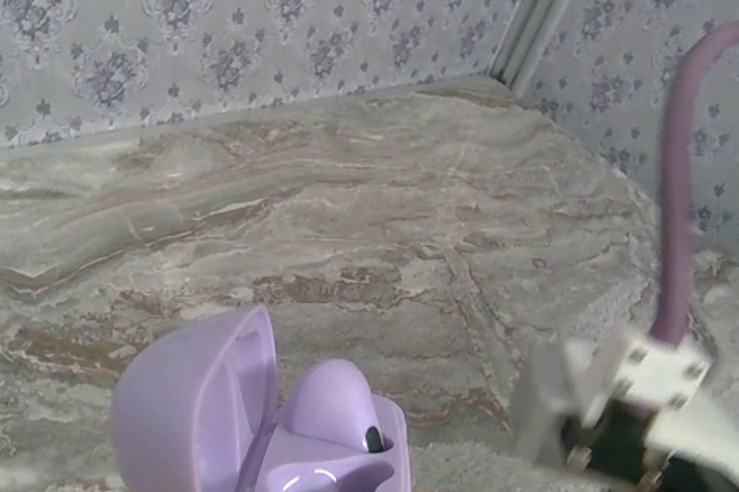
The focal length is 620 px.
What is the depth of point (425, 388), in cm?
40.8
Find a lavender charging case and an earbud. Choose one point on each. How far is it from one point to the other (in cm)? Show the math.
Lavender charging case: pixel (213, 458), depth ≈ 7.2 cm
Earbud: pixel (330, 406), depth ≈ 8.6 cm
Offset across the image ≈ 1.5 cm
Depth offset = 8.6 - 7.2 = 1.4 cm
Total distance = √(offset across the image² + depth offset²) = √(1.5² + 1.4²) = 2.1 cm
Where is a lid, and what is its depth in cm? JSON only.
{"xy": [196, 395], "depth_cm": 6.7}
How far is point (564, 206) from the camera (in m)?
0.603
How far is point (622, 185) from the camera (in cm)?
66.3
